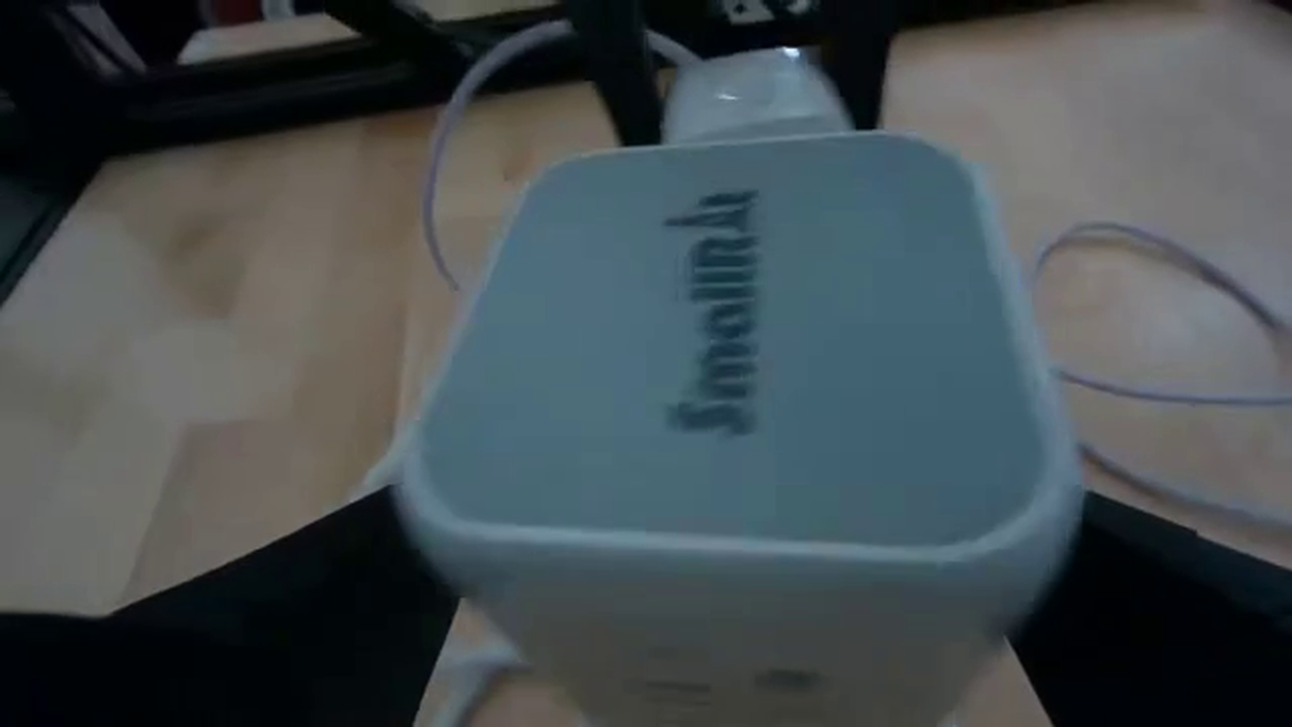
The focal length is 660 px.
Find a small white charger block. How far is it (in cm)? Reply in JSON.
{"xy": [741, 485], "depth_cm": 6.2}
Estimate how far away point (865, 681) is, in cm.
7.5
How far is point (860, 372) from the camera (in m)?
0.066
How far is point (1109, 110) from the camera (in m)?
0.336
